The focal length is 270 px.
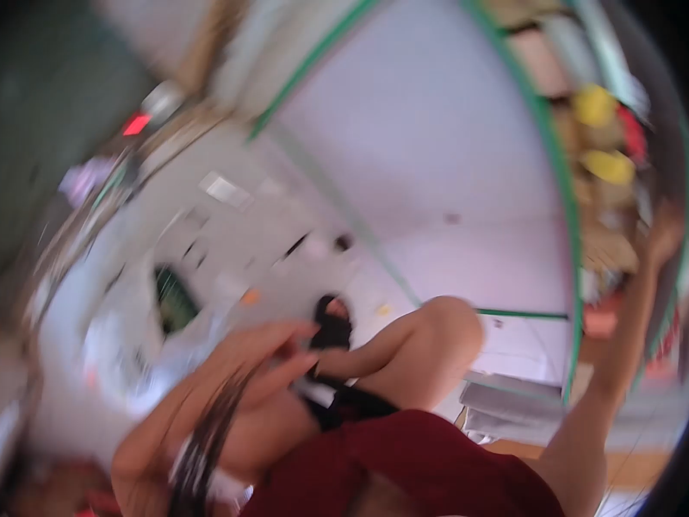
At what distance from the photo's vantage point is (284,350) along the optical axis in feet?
0.801

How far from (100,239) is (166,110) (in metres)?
0.344

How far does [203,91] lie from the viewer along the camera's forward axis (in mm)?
506

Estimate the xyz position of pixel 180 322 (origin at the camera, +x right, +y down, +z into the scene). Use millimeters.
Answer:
(-320, 125, 436)

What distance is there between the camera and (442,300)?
15.02 inches

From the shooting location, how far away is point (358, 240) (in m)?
0.717

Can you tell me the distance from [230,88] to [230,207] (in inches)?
12.02

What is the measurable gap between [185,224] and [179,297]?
0.164 metres

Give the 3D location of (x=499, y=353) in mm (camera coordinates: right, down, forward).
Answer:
(606, 351, 843)

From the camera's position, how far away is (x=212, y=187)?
533mm

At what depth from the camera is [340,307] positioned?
0.689m

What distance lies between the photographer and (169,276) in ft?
1.512

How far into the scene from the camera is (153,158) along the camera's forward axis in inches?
18.09

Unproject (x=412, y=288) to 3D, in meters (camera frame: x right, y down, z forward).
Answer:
(0.208, 0.090, 0.780)

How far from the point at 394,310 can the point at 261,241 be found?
47.8cm

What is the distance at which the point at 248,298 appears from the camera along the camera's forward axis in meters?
0.578
